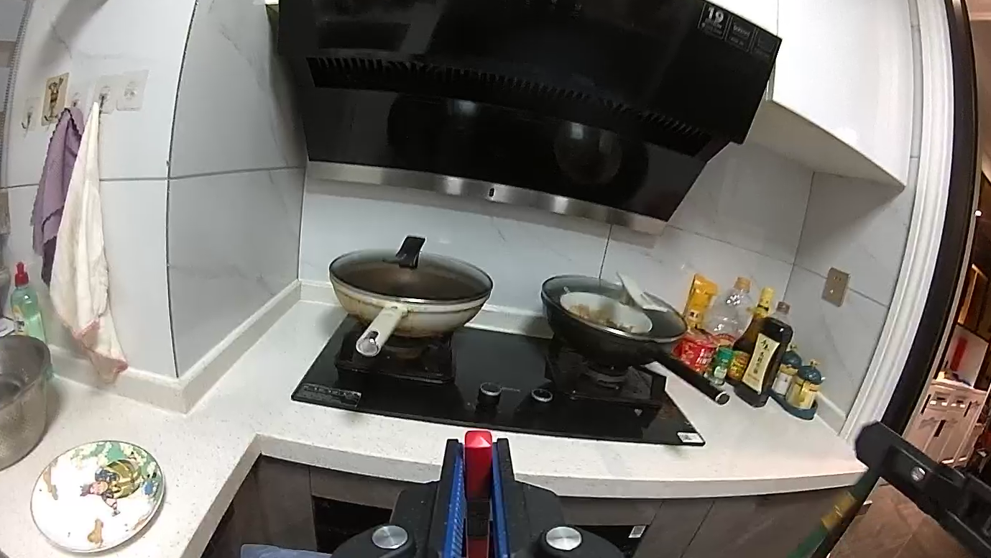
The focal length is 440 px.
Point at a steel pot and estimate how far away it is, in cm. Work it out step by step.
Pixel: (405, 293)
Edges: (401, 246), (427, 336)
Size in the image = √((427 - 401)² + (336 - 246)²) = 94 px
Physical size ≈ 17.2 cm
Depth = focal length · physical size / size in the image = 440 · 17.2 / 94 = 80.5 cm
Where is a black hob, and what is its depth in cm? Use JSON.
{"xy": [517, 400], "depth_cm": 81.2}
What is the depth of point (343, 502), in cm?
66.2
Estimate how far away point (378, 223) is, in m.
1.06
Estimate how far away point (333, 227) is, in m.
1.07
